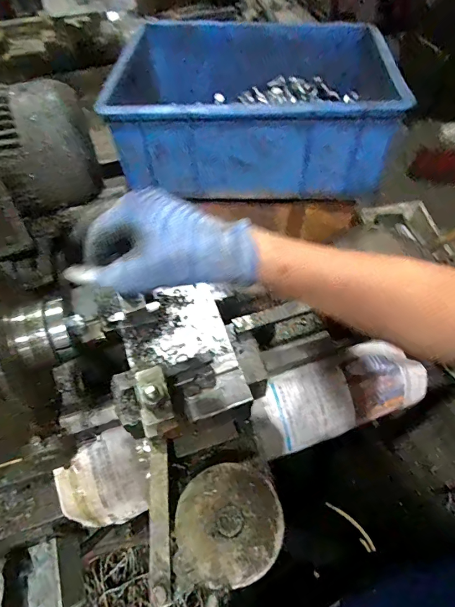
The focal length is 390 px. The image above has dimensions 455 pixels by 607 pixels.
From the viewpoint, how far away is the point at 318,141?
521 mm

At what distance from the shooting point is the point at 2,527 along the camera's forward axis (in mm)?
532

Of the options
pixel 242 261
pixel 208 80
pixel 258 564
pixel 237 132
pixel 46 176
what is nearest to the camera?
pixel 242 261

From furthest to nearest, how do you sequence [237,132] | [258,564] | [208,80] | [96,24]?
[96,24], [208,80], [237,132], [258,564]

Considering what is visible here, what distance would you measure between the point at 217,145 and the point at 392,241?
0.311m

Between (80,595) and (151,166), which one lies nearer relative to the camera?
(151,166)

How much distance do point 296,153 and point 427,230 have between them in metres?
0.368

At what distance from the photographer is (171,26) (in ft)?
2.112

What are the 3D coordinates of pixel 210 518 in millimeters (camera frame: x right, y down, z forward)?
(-16, 200, 362)

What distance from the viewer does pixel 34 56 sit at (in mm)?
1099

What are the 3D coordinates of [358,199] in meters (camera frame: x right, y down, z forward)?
(0.200, -0.160, 0.596)

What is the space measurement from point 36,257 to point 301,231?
440 mm

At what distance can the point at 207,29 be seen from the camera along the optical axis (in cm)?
65.6

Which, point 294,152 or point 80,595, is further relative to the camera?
point 80,595

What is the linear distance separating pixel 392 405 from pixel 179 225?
0.460 m

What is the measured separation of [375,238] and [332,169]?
0.484ft

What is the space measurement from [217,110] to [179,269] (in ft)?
0.979

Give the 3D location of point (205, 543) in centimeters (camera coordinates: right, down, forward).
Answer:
(-2.0, 21.7, 35.2)

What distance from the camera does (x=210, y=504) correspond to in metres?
0.368

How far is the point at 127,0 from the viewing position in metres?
1.105

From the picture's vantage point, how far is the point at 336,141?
520 mm

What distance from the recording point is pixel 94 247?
0.303 m
